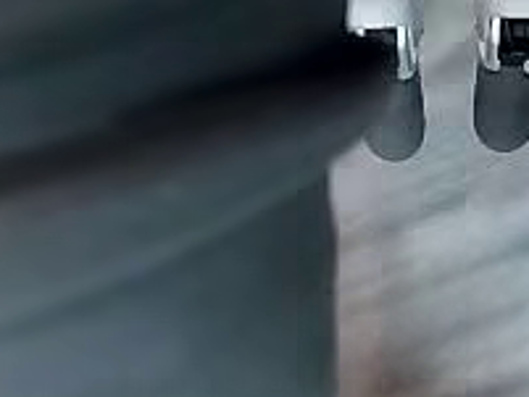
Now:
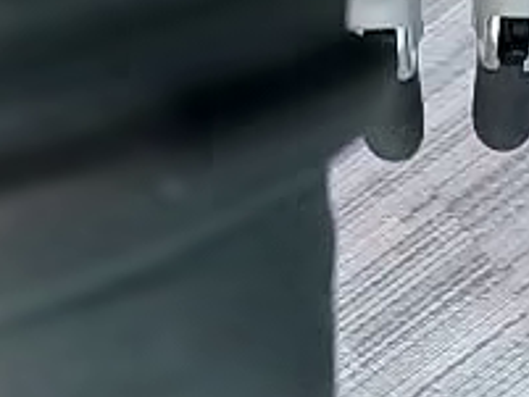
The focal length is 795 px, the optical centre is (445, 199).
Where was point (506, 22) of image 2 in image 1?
on the gripper
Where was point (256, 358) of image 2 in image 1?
on the gripper
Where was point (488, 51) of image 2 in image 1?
on the gripper
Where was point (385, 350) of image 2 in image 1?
hidden
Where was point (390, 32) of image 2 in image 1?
on the gripper
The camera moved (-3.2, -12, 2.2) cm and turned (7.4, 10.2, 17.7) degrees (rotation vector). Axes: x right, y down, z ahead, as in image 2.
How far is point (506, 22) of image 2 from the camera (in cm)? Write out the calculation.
In image 1: it moves with the camera, so can't triangulate
Depth by eye ~ 16.1 cm
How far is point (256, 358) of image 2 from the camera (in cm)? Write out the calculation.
In image 1: it moves with the camera, so can't triangulate
Depth by eye ~ 6.5 cm
